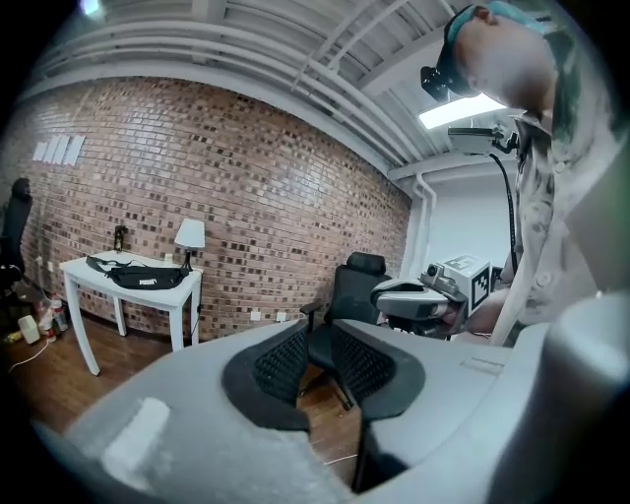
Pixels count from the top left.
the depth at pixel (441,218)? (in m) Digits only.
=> 1.74
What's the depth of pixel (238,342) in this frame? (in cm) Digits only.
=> 7
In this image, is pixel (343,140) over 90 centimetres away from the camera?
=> Yes
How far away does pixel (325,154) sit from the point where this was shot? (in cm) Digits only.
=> 139
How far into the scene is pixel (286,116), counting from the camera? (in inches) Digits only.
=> 45
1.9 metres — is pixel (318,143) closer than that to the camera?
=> Yes
